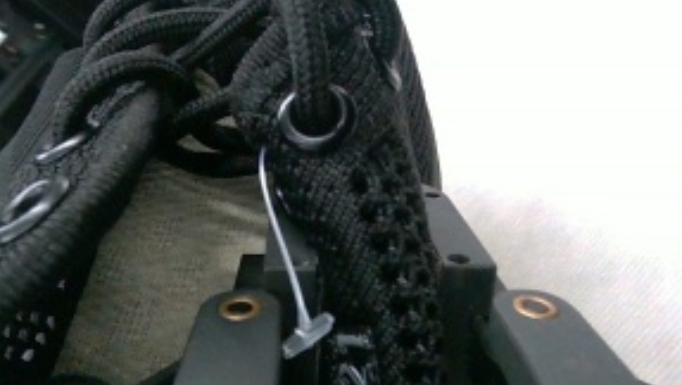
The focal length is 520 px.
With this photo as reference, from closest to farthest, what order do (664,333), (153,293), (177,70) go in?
(177,70) < (153,293) < (664,333)

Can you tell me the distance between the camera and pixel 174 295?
0.447 feet

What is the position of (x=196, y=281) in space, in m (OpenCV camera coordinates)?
(-0.040, 0.025, 0.140)

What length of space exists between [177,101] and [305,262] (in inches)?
1.47

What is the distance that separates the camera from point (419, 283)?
7.9 cm

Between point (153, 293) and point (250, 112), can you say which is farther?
point (153, 293)

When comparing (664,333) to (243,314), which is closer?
(243,314)

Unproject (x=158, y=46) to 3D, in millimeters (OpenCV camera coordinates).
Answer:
(-32, -25, 87)

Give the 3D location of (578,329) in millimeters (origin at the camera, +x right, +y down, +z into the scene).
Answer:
(33, 19, 74)

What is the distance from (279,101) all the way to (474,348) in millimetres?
48

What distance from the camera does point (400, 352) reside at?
76 mm

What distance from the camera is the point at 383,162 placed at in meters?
0.083

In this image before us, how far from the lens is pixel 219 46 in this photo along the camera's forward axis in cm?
8.6

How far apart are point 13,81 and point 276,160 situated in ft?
4.353

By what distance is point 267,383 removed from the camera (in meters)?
0.060

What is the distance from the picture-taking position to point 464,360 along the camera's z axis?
0.268 ft

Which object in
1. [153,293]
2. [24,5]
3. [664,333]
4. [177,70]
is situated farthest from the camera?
[24,5]

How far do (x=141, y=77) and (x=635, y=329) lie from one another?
0.318m

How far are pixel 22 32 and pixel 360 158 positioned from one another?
136.3 centimetres

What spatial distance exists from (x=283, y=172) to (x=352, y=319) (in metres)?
0.025

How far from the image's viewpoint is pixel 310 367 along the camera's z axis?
75 millimetres

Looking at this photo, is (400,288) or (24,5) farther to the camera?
(24,5)

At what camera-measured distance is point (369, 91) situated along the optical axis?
0.274 feet
